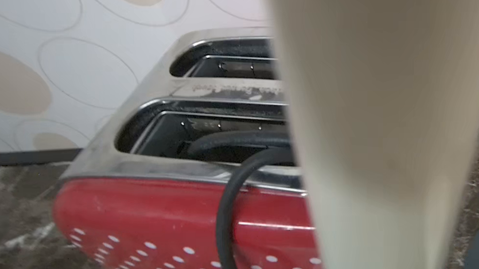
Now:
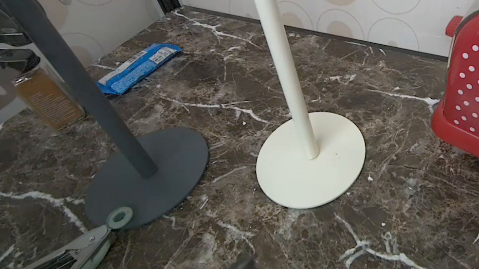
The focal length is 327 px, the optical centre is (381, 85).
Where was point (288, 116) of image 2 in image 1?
out of view
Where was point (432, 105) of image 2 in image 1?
hidden
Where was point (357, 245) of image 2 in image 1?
out of view
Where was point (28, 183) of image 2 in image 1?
out of view
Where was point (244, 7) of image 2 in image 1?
out of view
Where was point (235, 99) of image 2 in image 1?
out of view
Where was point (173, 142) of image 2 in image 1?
out of view
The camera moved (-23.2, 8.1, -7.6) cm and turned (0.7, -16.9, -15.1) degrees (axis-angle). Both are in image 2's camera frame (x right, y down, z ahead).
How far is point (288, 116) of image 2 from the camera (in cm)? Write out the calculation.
In image 1: out of view, so can't triangulate
Depth ≈ 47.9 cm
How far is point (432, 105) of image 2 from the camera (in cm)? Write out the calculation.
In image 1: hidden, so can't triangulate
Depth ≈ 48.4 cm
